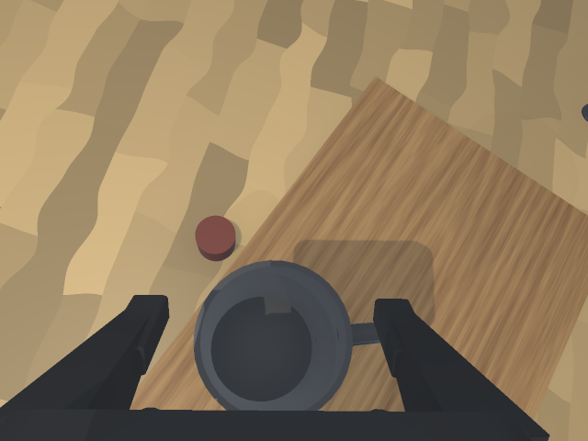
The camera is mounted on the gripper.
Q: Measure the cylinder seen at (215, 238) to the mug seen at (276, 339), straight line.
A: 8.0 centimeters or so.
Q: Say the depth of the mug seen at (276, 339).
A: Maybe 30.5 centimeters.
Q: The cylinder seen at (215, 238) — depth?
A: 30.4 centimeters, roughly.
